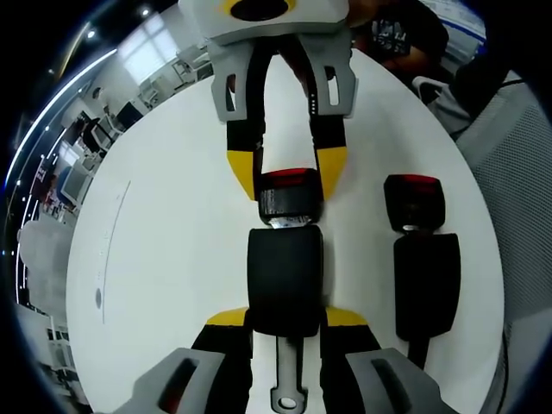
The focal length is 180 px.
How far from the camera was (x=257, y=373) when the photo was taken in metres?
0.109

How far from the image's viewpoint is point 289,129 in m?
0.202

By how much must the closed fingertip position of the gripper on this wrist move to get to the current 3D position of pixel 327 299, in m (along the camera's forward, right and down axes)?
(0.009, 0.028, 0.001)

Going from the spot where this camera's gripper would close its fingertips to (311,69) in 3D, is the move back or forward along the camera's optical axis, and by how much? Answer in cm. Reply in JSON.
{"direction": "back", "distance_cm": 3.4}

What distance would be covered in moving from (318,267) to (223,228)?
0.325 feet

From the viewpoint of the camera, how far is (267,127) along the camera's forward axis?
21.3 cm

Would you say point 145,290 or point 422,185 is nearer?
point 422,185

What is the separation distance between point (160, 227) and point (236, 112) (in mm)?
167

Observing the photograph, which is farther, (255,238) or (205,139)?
(205,139)

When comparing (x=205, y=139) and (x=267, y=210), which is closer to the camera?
(x=267, y=210)

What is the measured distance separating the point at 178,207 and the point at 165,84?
3.973 m

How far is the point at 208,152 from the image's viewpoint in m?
0.220

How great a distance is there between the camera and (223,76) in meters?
0.092

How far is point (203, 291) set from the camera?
0.146 m

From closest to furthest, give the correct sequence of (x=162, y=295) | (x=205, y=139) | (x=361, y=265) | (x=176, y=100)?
(x=361, y=265) < (x=162, y=295) < (x=205, y=139) < (x=176, y=100)

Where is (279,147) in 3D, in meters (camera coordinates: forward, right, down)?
(0.193, -0.005, -0.080)

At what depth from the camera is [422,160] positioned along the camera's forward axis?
0.151m

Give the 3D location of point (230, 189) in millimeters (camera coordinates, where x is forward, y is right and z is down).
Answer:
(184, -56, -32)

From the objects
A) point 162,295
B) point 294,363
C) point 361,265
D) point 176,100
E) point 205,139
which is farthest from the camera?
point 176,100

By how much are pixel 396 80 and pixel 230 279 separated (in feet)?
1.361

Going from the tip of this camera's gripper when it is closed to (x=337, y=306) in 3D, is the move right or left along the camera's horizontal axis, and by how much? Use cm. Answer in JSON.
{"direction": "right", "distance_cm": 3.6}

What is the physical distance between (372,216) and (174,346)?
0.748 feet

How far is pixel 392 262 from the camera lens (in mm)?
123

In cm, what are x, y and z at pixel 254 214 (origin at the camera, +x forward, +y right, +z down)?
(16.5, -2.8, -0.5)

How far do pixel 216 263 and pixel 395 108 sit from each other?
0.298m

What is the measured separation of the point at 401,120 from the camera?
0.586 ft

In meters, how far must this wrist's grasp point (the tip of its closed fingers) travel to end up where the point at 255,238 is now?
0.052
